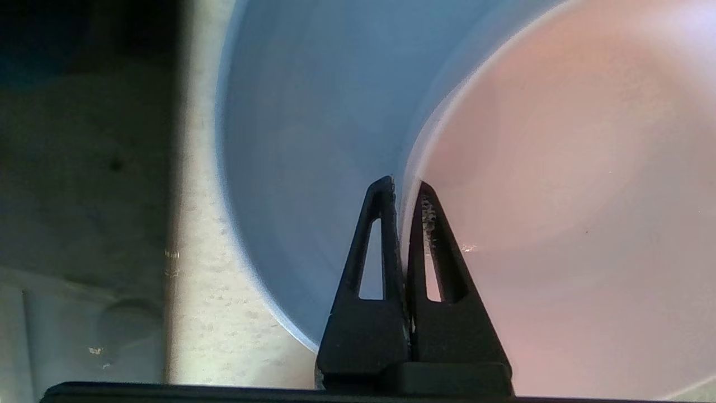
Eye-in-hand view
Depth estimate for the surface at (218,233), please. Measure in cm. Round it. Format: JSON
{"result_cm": 15}
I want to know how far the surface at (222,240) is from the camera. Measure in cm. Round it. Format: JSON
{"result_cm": 16}
